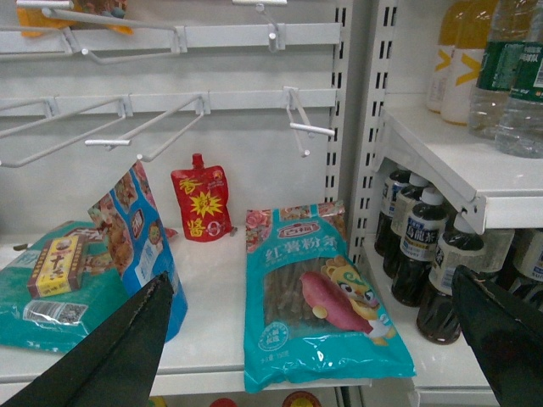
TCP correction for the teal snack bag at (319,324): right 45 millimeters / down 274 millimeters
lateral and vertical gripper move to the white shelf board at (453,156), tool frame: right 195 millimeters / down 74 millimeters
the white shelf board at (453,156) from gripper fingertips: 358 millimeters
